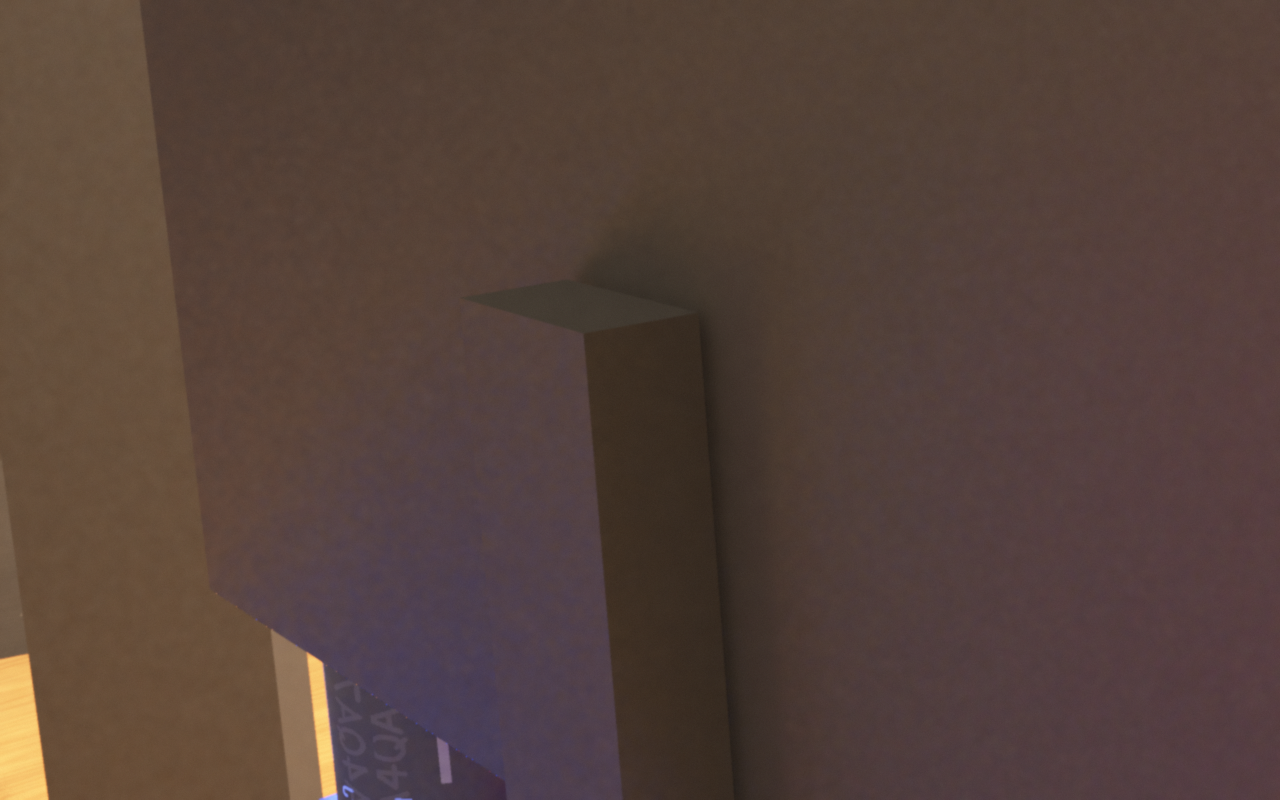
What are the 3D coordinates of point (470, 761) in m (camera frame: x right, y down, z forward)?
(-0.059, 0.126, 0.887)

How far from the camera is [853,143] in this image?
435 millimetres

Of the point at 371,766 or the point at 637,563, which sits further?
the point at 371,766

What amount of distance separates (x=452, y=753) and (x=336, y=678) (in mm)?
49

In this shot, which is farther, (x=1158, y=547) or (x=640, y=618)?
(x=640, y=618)

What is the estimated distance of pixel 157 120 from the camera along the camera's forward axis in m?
0.764

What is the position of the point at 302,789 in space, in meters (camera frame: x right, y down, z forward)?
(-0.270, 0.311, 2.043)

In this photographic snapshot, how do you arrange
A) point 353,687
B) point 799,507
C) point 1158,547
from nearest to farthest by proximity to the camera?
point 1158,547, point 799,507, point 353,687

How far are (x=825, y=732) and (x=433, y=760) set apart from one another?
0.425m

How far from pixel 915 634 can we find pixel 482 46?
0.599 feet

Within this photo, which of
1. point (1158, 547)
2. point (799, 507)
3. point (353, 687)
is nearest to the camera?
point (1158, 547)

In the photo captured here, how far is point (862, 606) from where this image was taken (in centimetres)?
45.9

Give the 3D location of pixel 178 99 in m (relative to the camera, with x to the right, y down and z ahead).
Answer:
(-0.134, -0.087, 0.744)

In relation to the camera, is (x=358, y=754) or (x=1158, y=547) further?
(x=358, y=754)

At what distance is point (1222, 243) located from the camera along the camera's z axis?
1.174 feet

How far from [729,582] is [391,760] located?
41.0 cm

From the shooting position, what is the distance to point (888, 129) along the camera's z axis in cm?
42.5

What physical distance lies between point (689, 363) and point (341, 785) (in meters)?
0.458

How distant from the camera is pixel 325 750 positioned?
9.406 feet

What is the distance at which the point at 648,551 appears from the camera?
1.618 ft

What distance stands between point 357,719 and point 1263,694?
56.1cm

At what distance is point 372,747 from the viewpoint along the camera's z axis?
890mm

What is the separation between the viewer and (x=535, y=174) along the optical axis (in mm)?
545
